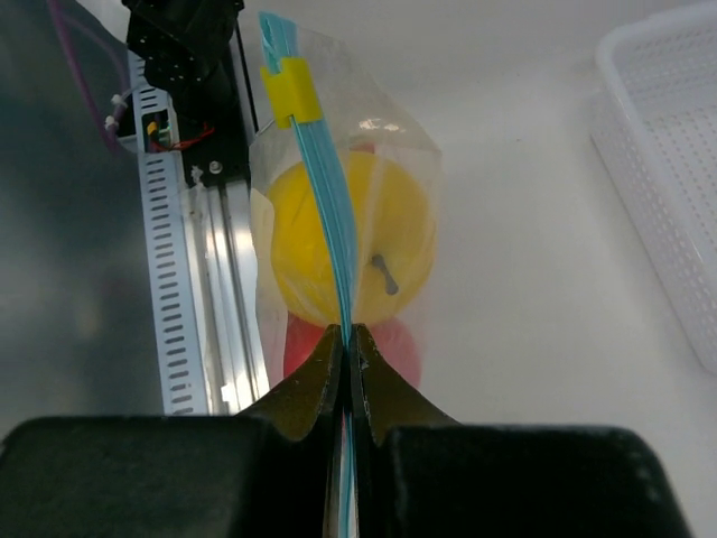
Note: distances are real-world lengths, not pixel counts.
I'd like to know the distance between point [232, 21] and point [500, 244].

About 0.328 metres.

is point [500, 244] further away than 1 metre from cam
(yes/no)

No.

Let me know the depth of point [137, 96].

About 0.496 metres.

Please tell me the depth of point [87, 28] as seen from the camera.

About 0.527 metres.

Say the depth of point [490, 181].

About 0.460 metres.

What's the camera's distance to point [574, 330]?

About 0.413 metres.

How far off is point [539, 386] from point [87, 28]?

About 0.648 metres.

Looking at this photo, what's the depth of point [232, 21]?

About 0.394 metres.

